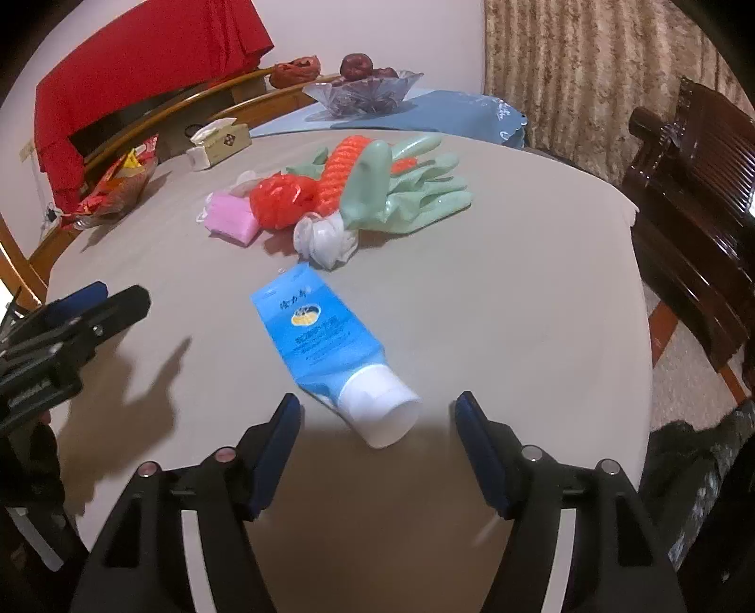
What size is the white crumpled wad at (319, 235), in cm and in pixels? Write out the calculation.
Physical span ≈ 4.1 cm
Opposite edges: (304, 216), (343, 264)
Span in the image = √((343 - 304)² + (264 - 216)²) = 62 px
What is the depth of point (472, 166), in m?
0.28
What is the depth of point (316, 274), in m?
0.19
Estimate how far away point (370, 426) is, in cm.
11.1
